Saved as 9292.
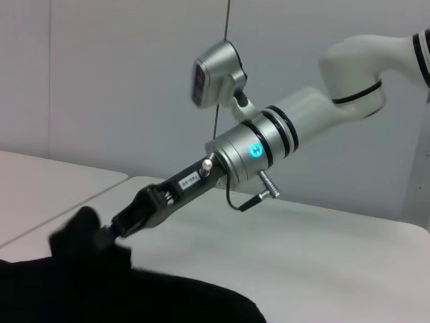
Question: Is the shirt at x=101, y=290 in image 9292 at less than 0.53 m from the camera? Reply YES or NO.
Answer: YES.

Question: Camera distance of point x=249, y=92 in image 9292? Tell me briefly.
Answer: Roughly 0.816 m.

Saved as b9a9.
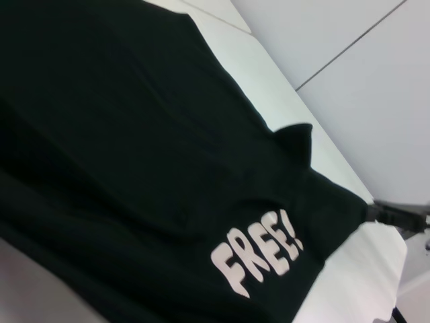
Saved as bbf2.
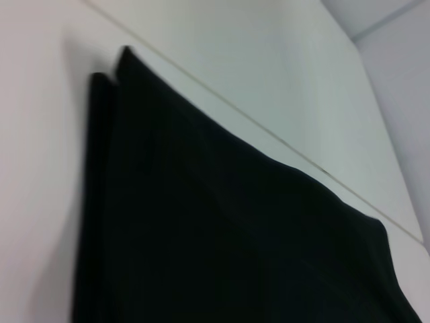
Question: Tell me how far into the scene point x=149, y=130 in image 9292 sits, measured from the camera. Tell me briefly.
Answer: 0.871 m or so.

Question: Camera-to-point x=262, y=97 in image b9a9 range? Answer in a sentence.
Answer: The depth is 0.727 m.

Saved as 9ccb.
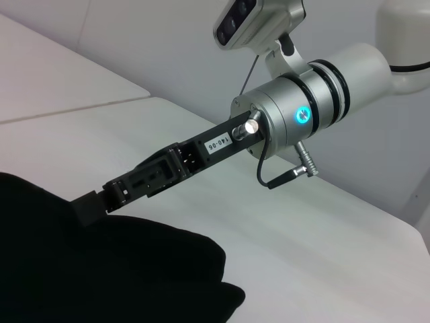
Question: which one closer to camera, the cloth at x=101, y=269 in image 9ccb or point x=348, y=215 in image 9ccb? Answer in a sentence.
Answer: The cloth at x=101, y=269 in image 9ccb is nearer the lens.

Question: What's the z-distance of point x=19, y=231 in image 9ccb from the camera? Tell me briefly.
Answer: Around 0.325 m.

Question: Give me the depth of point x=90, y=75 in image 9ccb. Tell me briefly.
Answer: Depth: 0.786 m.

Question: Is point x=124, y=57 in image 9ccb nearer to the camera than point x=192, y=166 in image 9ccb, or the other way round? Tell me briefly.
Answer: point x=192, y=166 in image 9ccb

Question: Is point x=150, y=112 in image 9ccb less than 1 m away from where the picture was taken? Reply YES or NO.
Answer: YES.

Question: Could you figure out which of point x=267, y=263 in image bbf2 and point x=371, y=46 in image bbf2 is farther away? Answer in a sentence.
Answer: That would be point x=371, y=46 in image bbf2.

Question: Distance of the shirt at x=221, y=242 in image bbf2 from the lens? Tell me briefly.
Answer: About 0.307 m from the camera.

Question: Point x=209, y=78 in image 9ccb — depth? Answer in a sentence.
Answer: That's 0.844 m.

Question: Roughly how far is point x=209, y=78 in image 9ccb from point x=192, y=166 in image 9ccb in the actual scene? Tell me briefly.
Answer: approx 0.561 m

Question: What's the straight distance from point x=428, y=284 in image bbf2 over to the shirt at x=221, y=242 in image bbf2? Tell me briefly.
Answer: ~0.652 m

